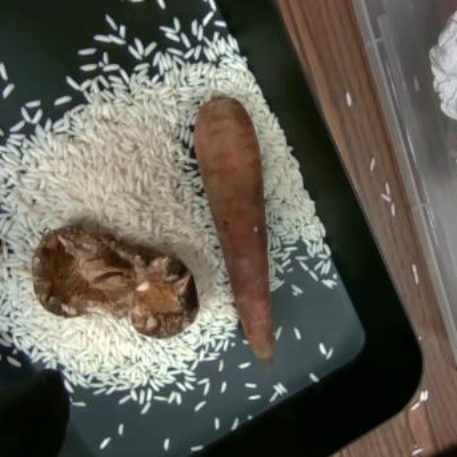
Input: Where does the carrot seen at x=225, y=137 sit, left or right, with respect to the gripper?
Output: Left.
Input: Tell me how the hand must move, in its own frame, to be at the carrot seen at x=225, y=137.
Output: Left: 0.8 in, up: 1.3 in, forward: 4.0 in.
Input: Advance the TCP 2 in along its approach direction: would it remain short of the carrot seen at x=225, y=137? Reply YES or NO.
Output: YES.
